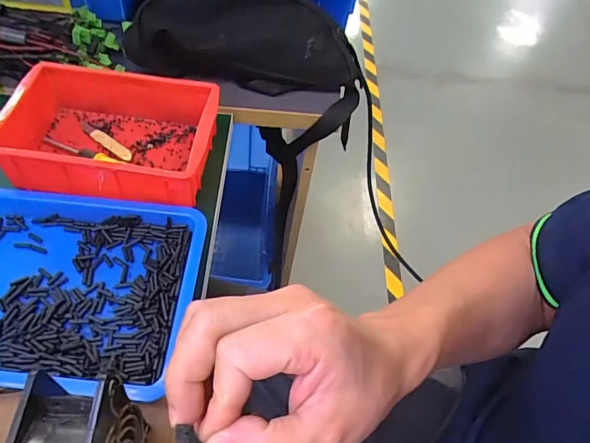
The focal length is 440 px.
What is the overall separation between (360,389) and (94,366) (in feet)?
0.684

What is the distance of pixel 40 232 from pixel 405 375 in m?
0.337

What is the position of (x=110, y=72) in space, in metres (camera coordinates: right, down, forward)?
(-0.195, -0.157, 0.453)

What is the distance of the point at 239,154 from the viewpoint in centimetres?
122.6

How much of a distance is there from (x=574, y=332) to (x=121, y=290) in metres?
0.330

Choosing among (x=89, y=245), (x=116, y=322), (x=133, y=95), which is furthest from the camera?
(x=133, y=95)

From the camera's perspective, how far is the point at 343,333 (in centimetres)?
21.0

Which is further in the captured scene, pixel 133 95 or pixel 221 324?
pixel 133 95

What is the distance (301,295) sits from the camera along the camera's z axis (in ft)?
0.740

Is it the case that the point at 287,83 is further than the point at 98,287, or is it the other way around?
the point at 287,83

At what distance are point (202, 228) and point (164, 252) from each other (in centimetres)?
4.0

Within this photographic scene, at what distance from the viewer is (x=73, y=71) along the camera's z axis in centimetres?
45.5

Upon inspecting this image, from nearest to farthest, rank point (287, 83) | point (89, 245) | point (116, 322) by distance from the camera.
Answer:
point (116, 322) → point (89, 245) → point (287, 83)

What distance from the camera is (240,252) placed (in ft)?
3.907

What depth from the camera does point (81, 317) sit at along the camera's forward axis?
1.117ft

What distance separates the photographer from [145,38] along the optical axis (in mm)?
496

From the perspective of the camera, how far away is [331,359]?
205 millimetres

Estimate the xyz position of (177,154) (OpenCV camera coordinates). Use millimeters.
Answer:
(-127, -72, 467)

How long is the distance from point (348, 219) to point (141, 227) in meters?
1.216

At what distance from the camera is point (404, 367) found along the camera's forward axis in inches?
10.00

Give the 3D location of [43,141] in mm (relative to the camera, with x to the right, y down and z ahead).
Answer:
(-267, -85, 450)

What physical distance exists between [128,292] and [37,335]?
75mm
